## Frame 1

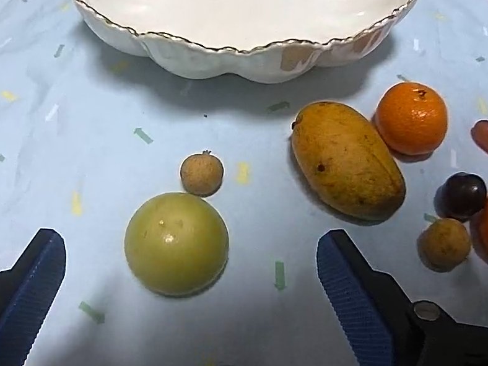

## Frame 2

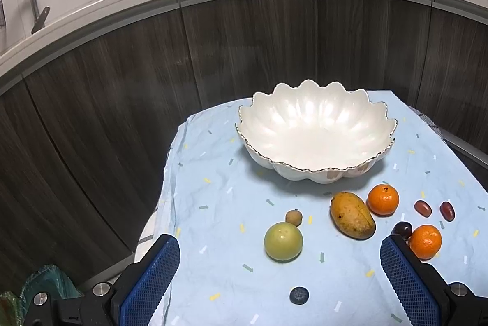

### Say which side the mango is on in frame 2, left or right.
right

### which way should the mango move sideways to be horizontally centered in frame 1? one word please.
left

